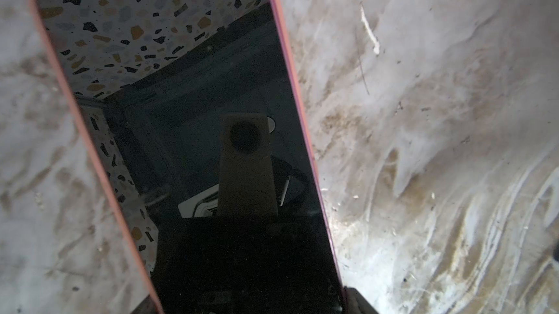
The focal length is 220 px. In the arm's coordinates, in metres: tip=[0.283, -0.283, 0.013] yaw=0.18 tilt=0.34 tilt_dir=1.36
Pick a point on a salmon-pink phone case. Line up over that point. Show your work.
Salmon-pink phone case: pixel (303, 123)
Going straight down, the gripper lands at: (250, 292)
Offset right in the picture ~ 0.022 m
Offset up in the picture ~ 0.072 m
Picture right, in the arm's axes = (cos(yaw), sin(yaw)) = (cos(0.18), sin(0.18)) = (0.984, 0.179)
Picture up, in the arm's axes = (-sin(yaw), cos(yaw)) = (-0.179, 0.984)
Move = offset right * picture right + offset up * picture up = 0.022 * (0.984, 0.179) + 0.072 * (-0.179, 0.984) = (0.009, 0.075) m
New position = tip + move = (0.283, -0.283) + (0.009, 0.075) = (0.292, -0.208) m
Length of the move = sqrt(0.009**2 + 0.075**2) = 0.076 m
Lined up before the move (within 0.02 m)? 0.076 >= 0.02, so no
